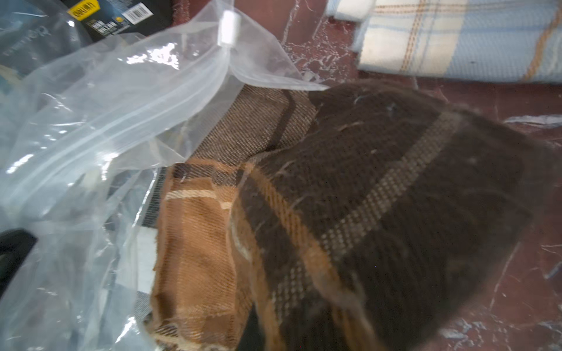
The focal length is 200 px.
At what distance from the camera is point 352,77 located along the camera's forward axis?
23.2 cm

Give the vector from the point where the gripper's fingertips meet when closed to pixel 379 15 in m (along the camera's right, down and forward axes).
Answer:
(0.105, -0.200, 0.105)

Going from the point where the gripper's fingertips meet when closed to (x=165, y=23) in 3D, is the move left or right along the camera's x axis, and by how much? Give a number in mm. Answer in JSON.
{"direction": "left", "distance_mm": 188}

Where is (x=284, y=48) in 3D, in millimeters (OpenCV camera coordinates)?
(12, -155, 264)

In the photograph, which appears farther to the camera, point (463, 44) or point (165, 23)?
point (165, 23)

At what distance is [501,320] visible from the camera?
0.540 feet

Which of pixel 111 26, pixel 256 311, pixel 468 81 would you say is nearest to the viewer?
pixel 256 311

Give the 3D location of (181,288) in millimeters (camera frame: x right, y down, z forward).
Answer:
(-86, 99, 180)

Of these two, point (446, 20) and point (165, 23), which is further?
point (165, 23)

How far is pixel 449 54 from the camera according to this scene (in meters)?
0.179

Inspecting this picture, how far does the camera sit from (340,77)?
0.237 meters

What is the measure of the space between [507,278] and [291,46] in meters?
0.314

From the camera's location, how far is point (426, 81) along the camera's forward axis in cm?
20.8

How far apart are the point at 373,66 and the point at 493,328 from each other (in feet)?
0.802

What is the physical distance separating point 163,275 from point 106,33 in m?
0.383

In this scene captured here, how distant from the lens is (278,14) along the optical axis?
27.7cm

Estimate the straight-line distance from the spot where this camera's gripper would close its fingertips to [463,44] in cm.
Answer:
24.1

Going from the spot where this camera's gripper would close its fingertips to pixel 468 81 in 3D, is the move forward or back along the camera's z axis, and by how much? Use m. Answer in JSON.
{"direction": "forward", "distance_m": 0.102}

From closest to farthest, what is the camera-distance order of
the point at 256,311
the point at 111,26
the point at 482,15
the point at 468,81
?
the point at 256,311, the point at 482,15, the point at 468,81, the point at 111,26

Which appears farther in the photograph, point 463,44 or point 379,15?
point 379,15

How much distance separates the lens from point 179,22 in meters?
0.336

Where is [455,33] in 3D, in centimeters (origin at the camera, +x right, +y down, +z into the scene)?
(16.0, -11.6, 17.6)

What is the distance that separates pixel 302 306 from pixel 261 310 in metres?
0.014

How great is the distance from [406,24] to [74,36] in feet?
1.542

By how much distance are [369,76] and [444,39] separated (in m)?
0.067

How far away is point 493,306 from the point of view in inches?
6.58

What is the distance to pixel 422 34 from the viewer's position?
18.5 cm
